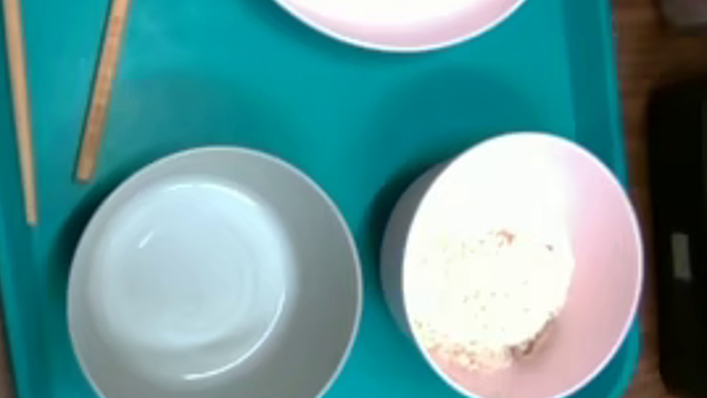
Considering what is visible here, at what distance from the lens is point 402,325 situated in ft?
1.281

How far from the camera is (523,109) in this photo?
44.5cm

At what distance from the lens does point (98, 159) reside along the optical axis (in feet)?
1.175

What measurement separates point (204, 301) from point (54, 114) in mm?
105

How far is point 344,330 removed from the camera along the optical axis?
36.0 centimetres

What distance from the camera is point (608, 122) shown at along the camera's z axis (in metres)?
0.451

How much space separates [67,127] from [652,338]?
0.324 meters

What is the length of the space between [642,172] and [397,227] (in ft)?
0.520

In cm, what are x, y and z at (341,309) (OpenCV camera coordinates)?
(-0.7, 4.6, 36.5)

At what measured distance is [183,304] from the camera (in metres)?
0.372

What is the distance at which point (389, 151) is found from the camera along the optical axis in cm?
41.6

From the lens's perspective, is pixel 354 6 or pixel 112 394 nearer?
pixel 112 394

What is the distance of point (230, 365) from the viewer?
1.245ft

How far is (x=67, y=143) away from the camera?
13.88 inches

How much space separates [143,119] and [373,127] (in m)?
0.110

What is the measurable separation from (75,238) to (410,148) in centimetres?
16.4

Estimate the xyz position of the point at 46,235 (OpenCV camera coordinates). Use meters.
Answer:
(-0.131, 0.016, 0.351)

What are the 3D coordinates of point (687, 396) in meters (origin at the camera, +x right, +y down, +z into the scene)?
(0.166, 0.100, 0.475)

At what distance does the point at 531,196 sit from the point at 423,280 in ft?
0.218

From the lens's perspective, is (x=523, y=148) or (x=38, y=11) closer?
(x=38, y=11)
